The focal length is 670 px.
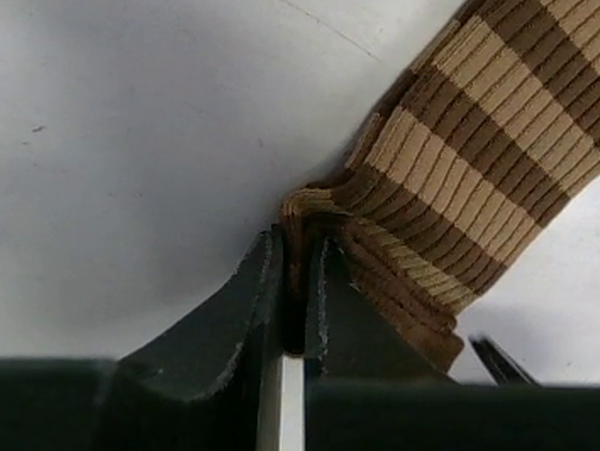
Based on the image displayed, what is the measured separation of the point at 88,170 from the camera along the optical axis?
125 mm

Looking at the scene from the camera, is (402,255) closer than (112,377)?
No

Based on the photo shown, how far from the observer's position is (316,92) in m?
0.134

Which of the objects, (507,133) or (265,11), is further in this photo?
(507,133)

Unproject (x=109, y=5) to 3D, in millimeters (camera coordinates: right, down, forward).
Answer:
(-31, -36, 107)

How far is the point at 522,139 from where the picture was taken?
0.514 ft

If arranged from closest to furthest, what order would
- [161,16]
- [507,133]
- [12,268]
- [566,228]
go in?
[161,16] → [12,268] → [507,133] → [566,228]

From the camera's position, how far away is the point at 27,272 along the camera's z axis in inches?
5.27

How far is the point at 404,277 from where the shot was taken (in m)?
0.174

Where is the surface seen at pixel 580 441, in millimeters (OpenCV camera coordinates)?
(14, 10, 32)

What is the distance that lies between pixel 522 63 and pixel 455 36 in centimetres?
1.9

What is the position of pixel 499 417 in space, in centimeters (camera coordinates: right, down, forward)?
(1.0, 0.9, 3.3)

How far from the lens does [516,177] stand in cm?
16.3

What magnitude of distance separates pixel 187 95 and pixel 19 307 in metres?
0.057

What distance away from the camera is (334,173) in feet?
0.494

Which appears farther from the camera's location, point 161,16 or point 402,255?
point 402,255

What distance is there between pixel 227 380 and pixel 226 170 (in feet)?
0.241

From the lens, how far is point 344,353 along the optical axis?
8.3 cm

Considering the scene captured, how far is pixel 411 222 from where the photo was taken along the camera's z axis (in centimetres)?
16.1

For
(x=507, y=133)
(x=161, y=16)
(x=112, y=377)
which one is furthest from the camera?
(x=507, y=133)

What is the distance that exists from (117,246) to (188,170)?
22 mm

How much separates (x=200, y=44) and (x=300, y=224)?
0.160 feet
